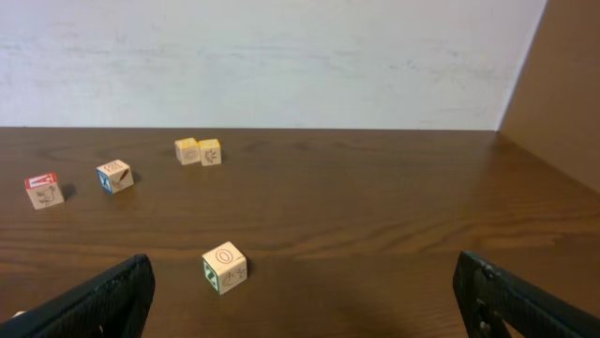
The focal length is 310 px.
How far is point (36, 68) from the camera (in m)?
0.508
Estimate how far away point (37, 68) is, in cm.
50.8
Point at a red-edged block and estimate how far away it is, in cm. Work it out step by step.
Pixel: (42, 188)
Opposite edges: (39, 176), (48, 205)
Apparent size = √((48 - 39)² + (205 - 176)²) = 30 px
Real size ≈ 3.7 cm
Distance from the camera = focal length · real size / apparent size = 310 · 3.7 / 30 = 38.2 cm
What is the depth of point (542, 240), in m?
0.373
